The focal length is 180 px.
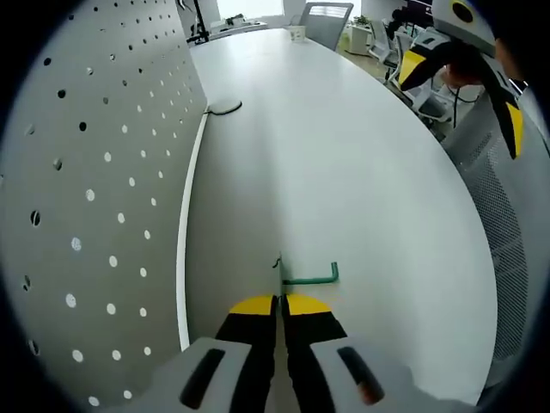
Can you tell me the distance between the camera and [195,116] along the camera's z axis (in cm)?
20.0

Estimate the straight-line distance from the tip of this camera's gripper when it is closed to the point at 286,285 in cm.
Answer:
1.1

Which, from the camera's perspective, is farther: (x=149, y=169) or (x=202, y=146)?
(x=202, y=146)

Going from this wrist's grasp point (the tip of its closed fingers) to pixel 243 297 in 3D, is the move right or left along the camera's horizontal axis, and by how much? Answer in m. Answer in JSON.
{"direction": "left", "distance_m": 0.023}

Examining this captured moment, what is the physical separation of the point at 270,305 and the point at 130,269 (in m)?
0.08

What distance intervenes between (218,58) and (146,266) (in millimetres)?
695

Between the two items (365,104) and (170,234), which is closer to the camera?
(170,234)

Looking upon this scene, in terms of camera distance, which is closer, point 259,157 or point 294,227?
point 294,227

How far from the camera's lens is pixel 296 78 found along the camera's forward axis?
0.937 feet

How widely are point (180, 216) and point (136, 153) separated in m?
0.07

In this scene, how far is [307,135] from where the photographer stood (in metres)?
0.20

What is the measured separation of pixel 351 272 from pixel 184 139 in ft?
0.67

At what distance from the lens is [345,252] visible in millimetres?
133

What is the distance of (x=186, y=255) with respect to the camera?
0.467ft

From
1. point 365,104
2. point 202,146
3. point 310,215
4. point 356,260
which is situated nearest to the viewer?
point 356,260

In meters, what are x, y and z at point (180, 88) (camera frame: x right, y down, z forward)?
(-0.110, -0.139, 0.151)

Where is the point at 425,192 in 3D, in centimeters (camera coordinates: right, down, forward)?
(16.4, -2.0, 15.0)

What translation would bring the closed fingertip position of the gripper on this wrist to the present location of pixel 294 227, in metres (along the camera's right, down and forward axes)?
(0.017, -0.036, 0.023)

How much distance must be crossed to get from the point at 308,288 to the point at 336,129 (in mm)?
182

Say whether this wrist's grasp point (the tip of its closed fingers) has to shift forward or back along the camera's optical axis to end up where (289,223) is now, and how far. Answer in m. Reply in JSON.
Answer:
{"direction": "forward", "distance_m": 0.025}

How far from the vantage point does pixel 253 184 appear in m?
0.17

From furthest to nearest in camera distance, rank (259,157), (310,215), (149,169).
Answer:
(259,157) → (310,215) → (149,169)

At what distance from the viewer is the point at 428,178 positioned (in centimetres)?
15.8

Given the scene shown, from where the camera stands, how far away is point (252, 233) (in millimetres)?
148

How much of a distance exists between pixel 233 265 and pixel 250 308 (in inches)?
2.25

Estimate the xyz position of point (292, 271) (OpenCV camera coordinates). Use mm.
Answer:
(12, 46, 131)

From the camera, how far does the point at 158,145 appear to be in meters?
0.12
